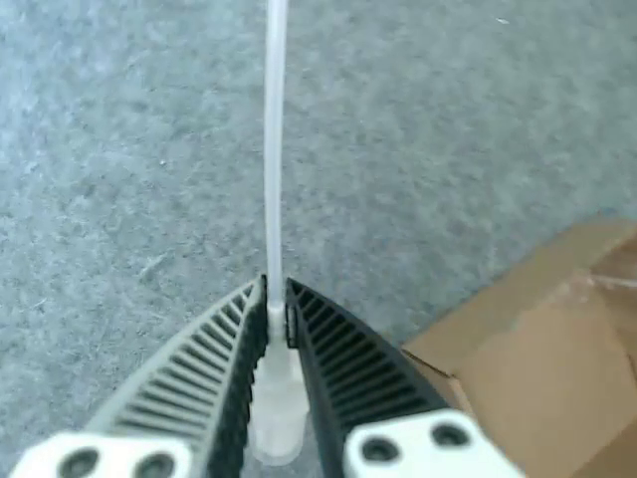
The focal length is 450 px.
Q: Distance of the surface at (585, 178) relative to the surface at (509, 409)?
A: Measured point to point, the surface at (509, 409) and the surface at (585, 178) are 15.5 centimetres apart.
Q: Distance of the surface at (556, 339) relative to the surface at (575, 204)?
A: Measured point to point, the surface at (575, 204) and the surface at (556, 339) are 8.7 centimetres apart.
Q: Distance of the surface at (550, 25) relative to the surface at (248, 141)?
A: Measured point to point, the surface at (248, 141) and the surface at (550, 25) are 21.0 centimetres apart.
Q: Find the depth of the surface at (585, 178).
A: Seen from the camera, the surface at (585, 178) lies at a depth of 29.2 centimetres.
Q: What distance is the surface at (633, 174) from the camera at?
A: The surface at (633, 174) sits 30.3 centimetres from the camera.
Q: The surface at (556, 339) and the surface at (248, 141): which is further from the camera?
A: Between the surface at (556, 339) and the surface at (248, 141), the more distant from the lens is the surface at (556, 339).
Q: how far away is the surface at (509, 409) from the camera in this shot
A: Relative to the camera, the surface at (509, 409) sits at a depth of 27.5 centimetres.
